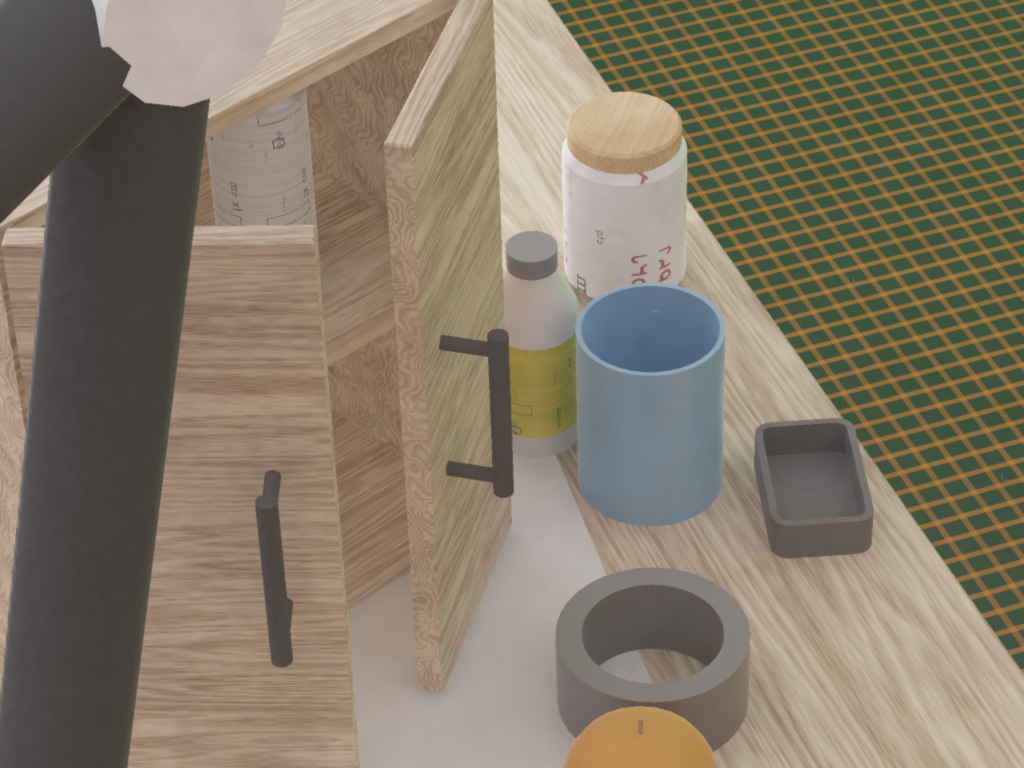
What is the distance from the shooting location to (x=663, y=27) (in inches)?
153.42

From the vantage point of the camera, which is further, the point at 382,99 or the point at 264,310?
the point at 382,99

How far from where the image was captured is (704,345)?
1849mm

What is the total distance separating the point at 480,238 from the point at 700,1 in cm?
231.4

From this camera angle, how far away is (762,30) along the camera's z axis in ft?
12.749

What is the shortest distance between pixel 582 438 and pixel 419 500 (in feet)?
0.683

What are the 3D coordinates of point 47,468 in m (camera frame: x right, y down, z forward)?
(-0.196, 0.036, 1.353)

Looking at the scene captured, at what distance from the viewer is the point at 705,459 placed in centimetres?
183.4

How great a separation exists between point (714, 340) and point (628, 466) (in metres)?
0.088

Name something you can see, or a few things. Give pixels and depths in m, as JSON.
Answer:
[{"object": "mug", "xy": [650, 416], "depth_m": 1.797}]

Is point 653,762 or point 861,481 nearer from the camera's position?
point 653,762

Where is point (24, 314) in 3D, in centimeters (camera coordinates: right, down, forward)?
(-22.6, -3.2, 148.8)

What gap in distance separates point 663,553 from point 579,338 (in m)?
0.134

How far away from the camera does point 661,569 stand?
5.734 ft

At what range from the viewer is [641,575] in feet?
5.723

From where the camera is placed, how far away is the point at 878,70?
3.812 metres

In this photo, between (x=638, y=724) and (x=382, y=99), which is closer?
(x=638, y=724)

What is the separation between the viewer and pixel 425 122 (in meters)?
1.531
